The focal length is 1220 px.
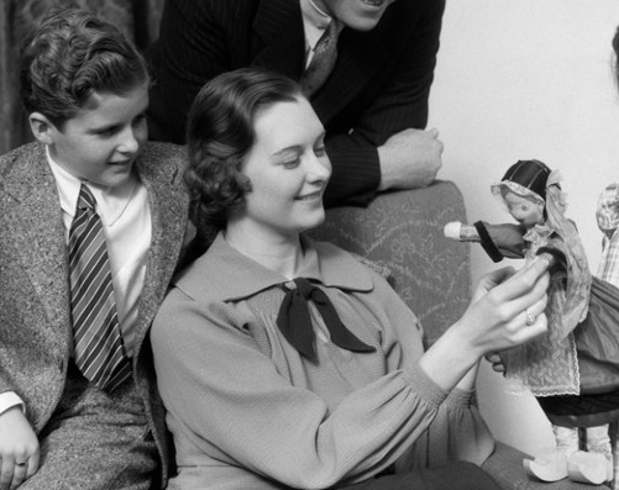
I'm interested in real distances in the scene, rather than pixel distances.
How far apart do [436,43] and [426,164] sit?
34 cm

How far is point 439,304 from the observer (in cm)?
275

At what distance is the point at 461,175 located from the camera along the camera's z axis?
3.80 metres

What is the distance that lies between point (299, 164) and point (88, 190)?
41 centimetres

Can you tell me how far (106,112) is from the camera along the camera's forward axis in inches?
88.6

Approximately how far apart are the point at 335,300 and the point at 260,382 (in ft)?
1.04

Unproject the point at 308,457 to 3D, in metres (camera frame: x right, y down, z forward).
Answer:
(0.00, 0.36, 2.06)

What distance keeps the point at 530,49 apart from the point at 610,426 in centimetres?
163

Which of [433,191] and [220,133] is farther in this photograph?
[433,191]

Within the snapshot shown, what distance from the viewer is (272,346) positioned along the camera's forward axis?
226 cm

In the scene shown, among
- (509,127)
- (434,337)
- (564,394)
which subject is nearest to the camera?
(564,394)

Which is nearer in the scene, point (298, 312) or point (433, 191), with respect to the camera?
point (298, 312)

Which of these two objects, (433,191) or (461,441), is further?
(433,191)

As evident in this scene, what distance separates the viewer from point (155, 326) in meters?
2.24

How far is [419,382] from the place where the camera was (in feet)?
6.77

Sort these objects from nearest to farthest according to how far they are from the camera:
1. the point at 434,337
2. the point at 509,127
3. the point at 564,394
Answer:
the point at 564,394 → the point at 434,337 → the point at 509,127

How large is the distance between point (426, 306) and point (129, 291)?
2.37ft

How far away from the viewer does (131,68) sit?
7.45ft

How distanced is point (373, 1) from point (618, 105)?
1452mm

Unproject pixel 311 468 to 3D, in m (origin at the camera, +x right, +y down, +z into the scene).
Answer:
(0.00, 0.37, 2.05)

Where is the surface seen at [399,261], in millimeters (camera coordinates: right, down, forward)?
(204, 36, 2744)

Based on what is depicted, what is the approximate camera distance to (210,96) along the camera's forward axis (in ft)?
7.73

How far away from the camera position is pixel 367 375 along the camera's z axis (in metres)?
2.31
